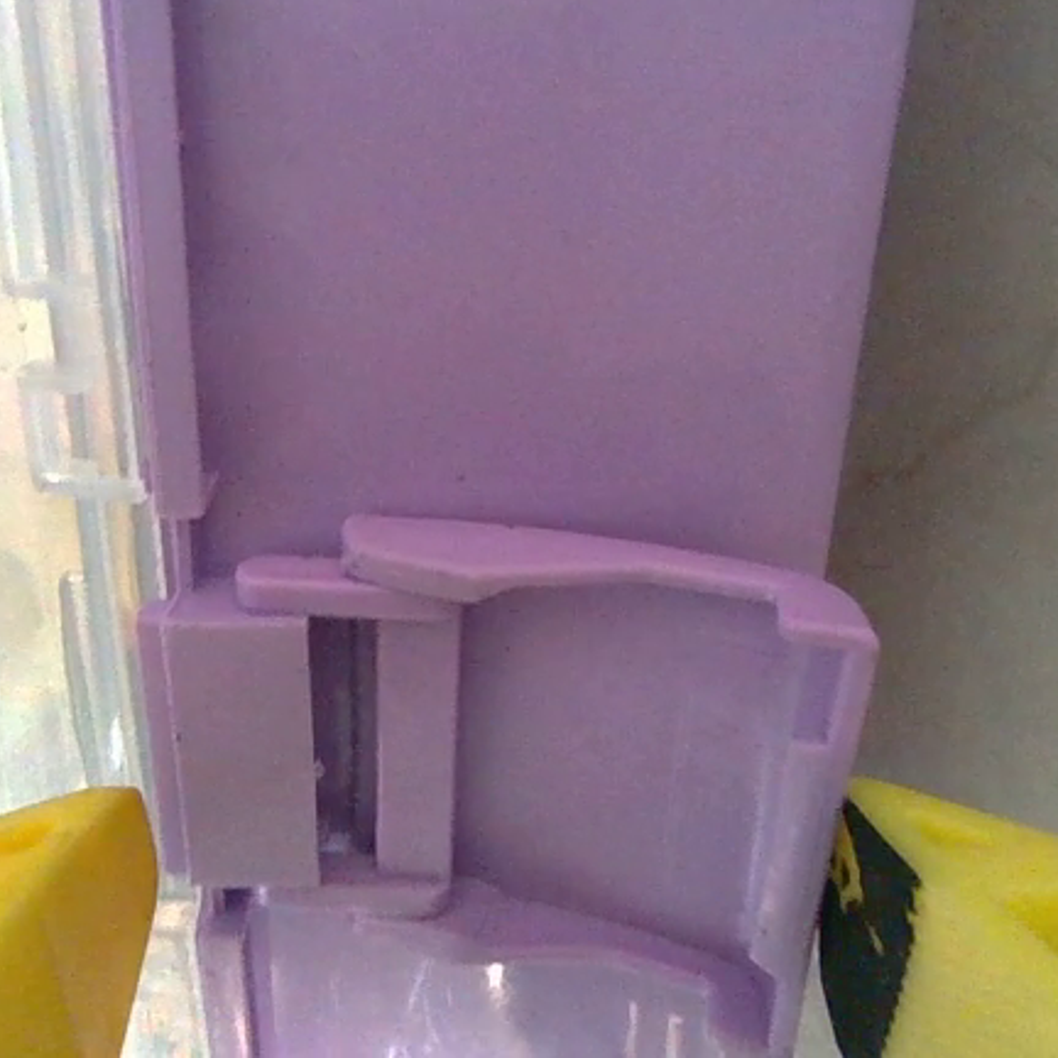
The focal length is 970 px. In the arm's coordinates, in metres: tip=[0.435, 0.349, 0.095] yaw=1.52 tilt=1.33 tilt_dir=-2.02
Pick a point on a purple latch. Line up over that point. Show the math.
Purple latch: pixel (520, 716)
Spot straight below the gripper: (474, 836)
Error right in the picture ~ 0.006 m
Error up in the picture ~ 0.013 m
Picture right, in the arm's axes = (cos(yaw), sin(yaw)) = (cos(1.52), sin(1.52)) = (0.051, 0.999)
Picture up, in the arm's axes = (-sin(yaw), cos(yaw)) = (-0.999, 0.051)
Move = error right * picture right + error up * picture up = 0.006 * (0.051, 0.999) + 0.013 * (-0.999, 0.051) = (-0.013, 0.007) m
Goal = tip + move = (0.435, 0.349) + (-0.013, 0.007) = (0.422, 0.356) m
Length of the move = sqrt((-0.013)**2 + 0.007**2) = 0.015 m
Lined up to begin with (within 0.02 m)? 0.015 < 0.02, so yes
